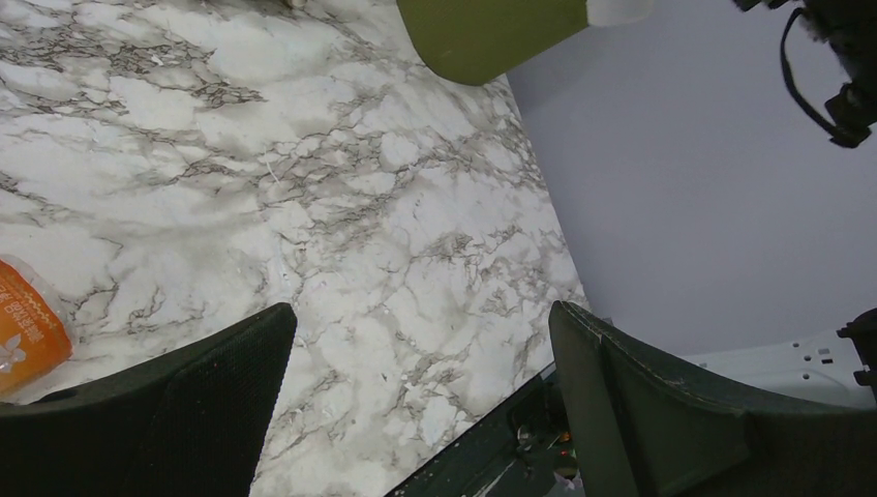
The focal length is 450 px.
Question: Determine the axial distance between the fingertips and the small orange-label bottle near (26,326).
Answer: 0.025 m

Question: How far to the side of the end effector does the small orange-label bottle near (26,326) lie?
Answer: Left by 0.183 m

